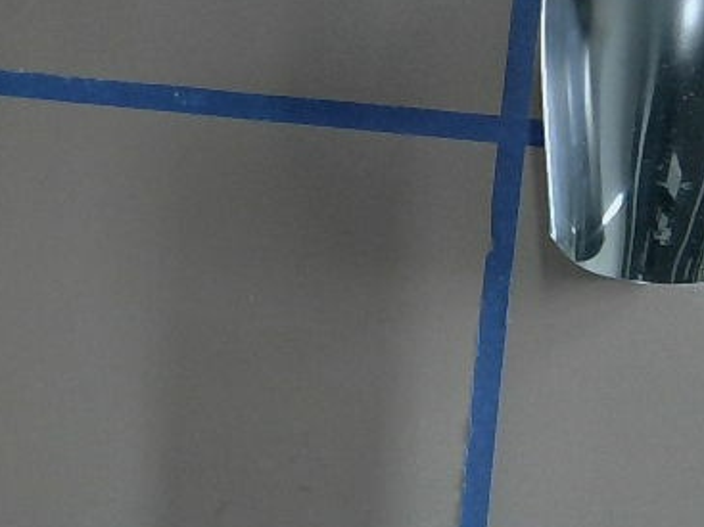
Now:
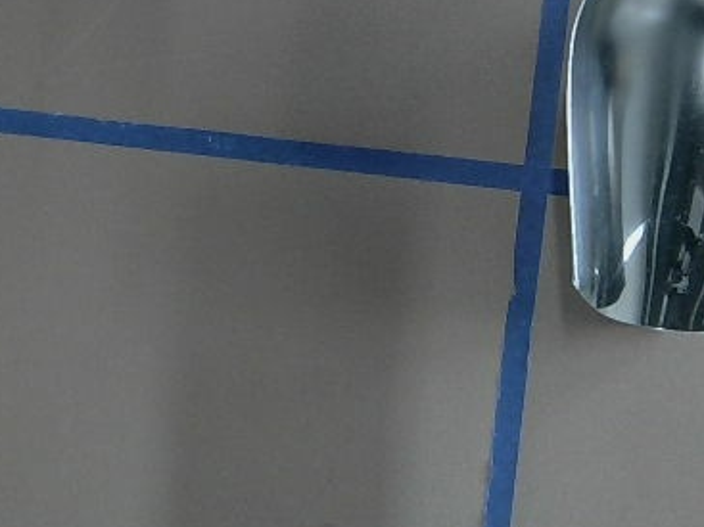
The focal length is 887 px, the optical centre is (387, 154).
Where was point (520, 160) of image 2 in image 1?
[497, 110]
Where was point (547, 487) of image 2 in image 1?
[528, 446]
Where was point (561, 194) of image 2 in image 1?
[538, 145]
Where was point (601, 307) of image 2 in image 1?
[580, 260]
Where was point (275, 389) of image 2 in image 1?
[248, 351]
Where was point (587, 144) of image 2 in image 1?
[564, 91]
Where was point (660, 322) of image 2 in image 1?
[641, 275]
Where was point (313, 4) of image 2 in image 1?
out of view
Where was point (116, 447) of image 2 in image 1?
[87, 412]
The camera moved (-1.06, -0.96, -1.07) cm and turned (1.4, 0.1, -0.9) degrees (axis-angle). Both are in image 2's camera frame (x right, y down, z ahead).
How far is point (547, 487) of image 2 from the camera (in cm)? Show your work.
Same point in image 1: (528, 446)
Lens distortion: small
With the camera's turn undone = (528, 446) rotated by (-1.4, -0.1, 0.9) degrees = (523, 472)
Parallax in x = 523 - 547 = -24 px
Pixels from centre = 523 - 387 = 136 px
Depth = (focal length × move right - pixels from centre × move ahead) / parallax = (887 × (-1.06) - 136 × (-1.07)) / (-24) = (-940.22 - (-145.52)) / (-24) = -794.7 / (-24) = 33.1 cm
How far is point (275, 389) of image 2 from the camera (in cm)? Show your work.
Same point in image 1: (248, 351)
Lens distortion: small
With the camera's turn undone = (248, 351) rotated by (-1.4, -0.1, 0.9) degrees = (242, 372)
Parallax in x = 242 - 275 = -33 px
Pixels from centre = 242 - 387 = -145 px
Depth = (focal length × move right - pixels from centre × move ahead) / parallax = (887 × (-1.06) - (-145) × (-1.07)) / (-33) = (-940.22 - 155.15) / (-33) = -1095.37 / (-33) = 33.2 cm
